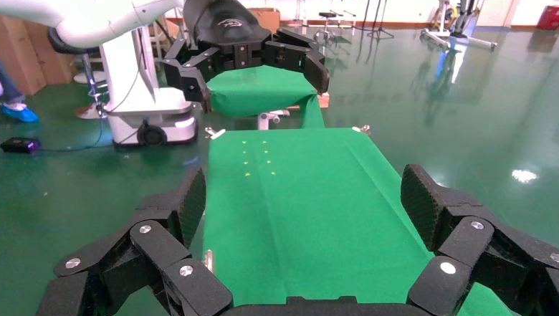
Can you tell me which is farther away, point x=361, y=181 or point x=471, y=142?
Answer: point x=471, y=142
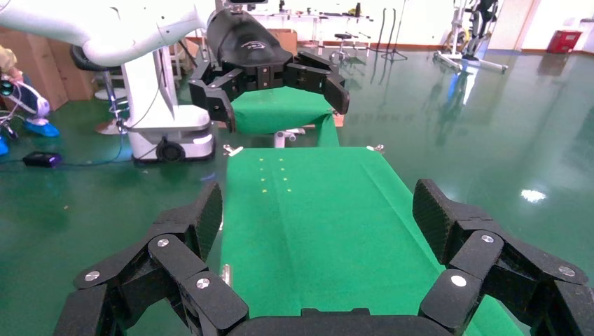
Can you tell me which is farther away, point x=102, y=145 or point x=379, y=101?
Answer: point x=379, y=101
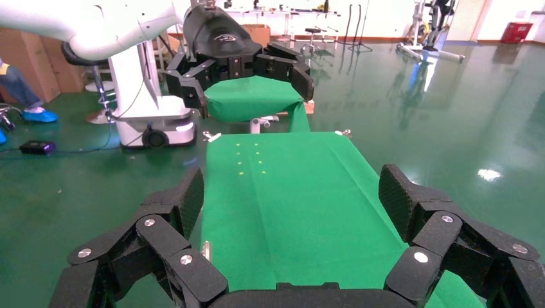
Can you tell me which is farther away, point x=227, y=99 or point x=5, y=112?
Answer: point x=5, y=112
